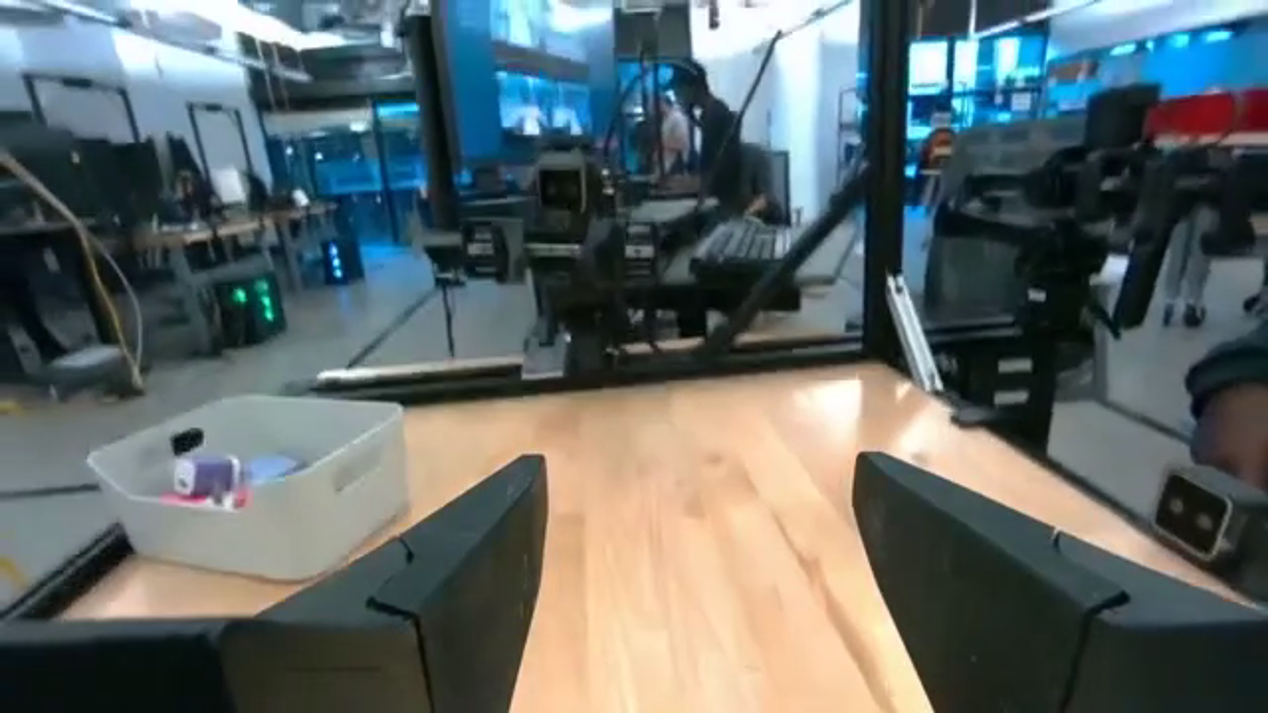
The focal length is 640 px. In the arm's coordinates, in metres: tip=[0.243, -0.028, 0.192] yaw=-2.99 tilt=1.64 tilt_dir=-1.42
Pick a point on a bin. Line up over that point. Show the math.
Bin: pixel (298, 492)
Where the gripper would land: below the picture
Gap right in the picture ≈ -0.247 m
Gap up in the picture ≈ 0.279 m
Picture right, in the arm's axes = (cos(yaw), sin(yaw)) = (cos(-2.99), sin(-2.99)) = (-0.989, -0.151)
Picture up, in the arm's axes = (-sin(yaw), cos(yaw)) = (0.151, -0.989)
Move = gap right × picture right + gap up × picture up = -0.247 × (-0.989, -0.151) + 0.279 × (0.151, -0.989) = (0.286, -0.239) m
New position = tip + move = (0.243, -0.028) + (0.286, -0.239) = (0.529, -0.267) m
Length of the move = √(0.286² + (-0.239)²) = 0.373 m
Lined up to begin with (within 0.02 m)? 0.373 ≥ 0.02, so no
